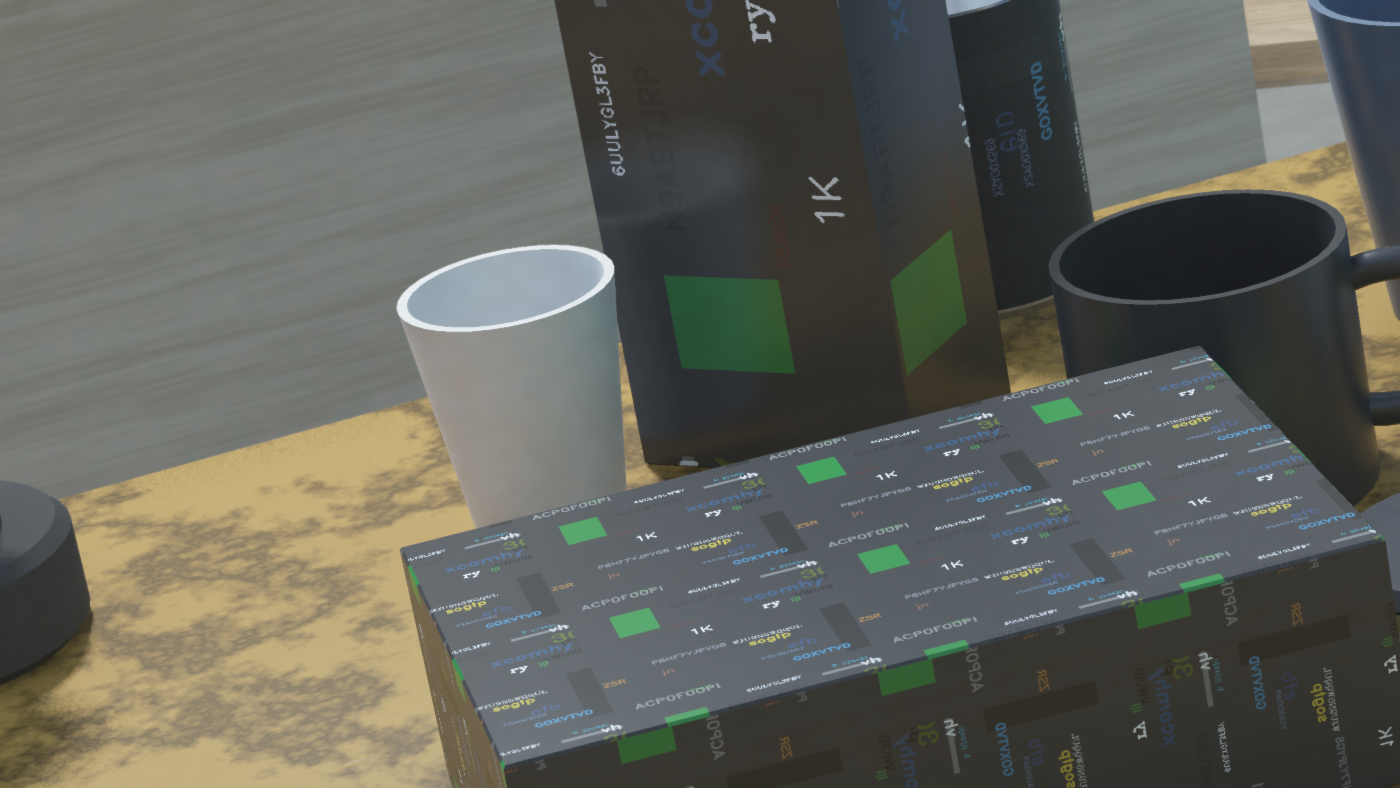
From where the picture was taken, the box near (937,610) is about 1.35 m away.
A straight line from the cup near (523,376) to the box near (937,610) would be 0.26 m long.
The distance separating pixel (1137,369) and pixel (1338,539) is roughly 0.14 m.
